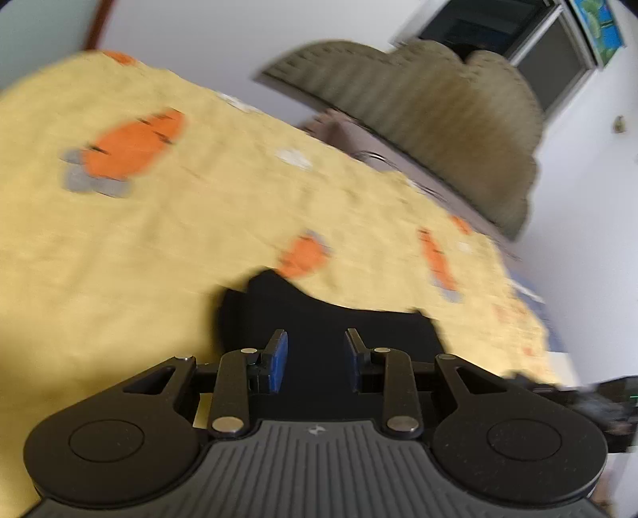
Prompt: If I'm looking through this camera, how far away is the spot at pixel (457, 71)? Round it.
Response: Approximately 101 centimetres.

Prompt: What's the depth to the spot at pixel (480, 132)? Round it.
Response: I'd estimate 125 centimetres.

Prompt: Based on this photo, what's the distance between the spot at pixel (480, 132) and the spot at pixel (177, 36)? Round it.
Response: Estimated: 145 centimetres.

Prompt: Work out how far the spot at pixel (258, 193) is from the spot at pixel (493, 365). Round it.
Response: Roughly 50 centimetres.

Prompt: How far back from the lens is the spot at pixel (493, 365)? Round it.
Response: Around 46 centimetres.

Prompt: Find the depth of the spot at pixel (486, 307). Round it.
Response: Depth: 60 centimetres.

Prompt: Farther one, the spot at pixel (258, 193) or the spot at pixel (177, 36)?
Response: The spot at pixel (177, 36) sits farther back.

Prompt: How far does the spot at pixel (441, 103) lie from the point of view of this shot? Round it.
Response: Roughly 113 centimetres.

